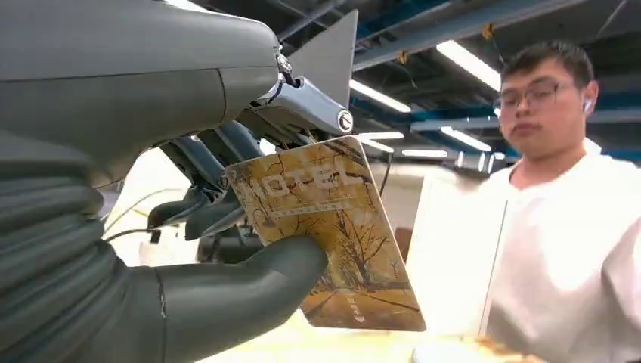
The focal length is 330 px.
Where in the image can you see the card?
[328,227]

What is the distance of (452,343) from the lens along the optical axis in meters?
0.43

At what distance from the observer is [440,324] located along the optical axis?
1.450 feet

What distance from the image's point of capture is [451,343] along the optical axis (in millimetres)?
427
